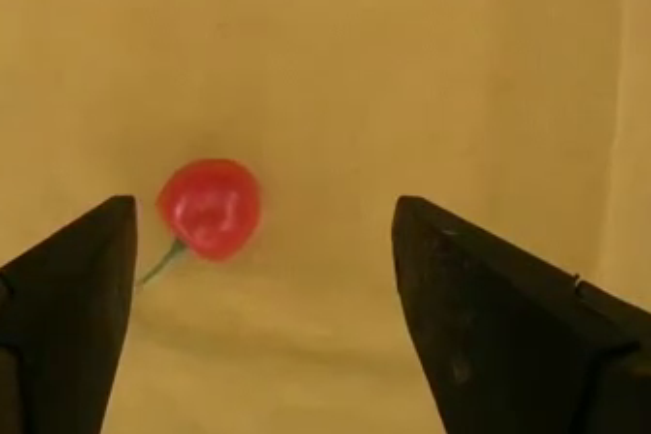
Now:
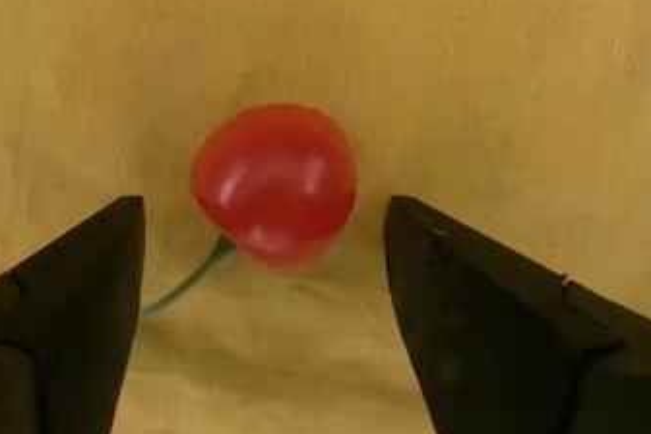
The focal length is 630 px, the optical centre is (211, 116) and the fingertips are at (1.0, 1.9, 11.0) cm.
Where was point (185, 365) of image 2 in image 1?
[153, 332]
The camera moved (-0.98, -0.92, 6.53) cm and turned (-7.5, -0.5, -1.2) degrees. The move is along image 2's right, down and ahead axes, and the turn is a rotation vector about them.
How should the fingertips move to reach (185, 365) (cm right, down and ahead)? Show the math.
Same point in image 1: (153, 332)
Lens distortion: small
With the camera's turn undone = (153, 332) rotated by (7.5, 0.5, 1.2) degrees = (157, 242)
Parallax in y = 242 − 365 = -123 px
Pixels from centre = 242 − 116 = 126 px
Depth = (focal length × move down − pixels from centre × move ahead) / parallax = (630 × (-0.92) − 126 × 6.53) / (-123) = (-579.6 − 822.78) / (-123) = -1402.38 / (-123) = 11.4 cm
Right of the camera = (x − centre x) × depth / focal length = (185 − 211) × 11.4 / 630 = -0.5 cm
Down from the camera = (y − centre y) × depth / focal length = (365 − 116) × 11.4 / 630 = 4.5 cm
From the fingertips = (right, down, depth) − fingertips = (-0.5, 4.5, 11.4) − (1.0, 1.9, 11.0) = (-1.5, 2.6, 0.4) cm
Between the fingers? no
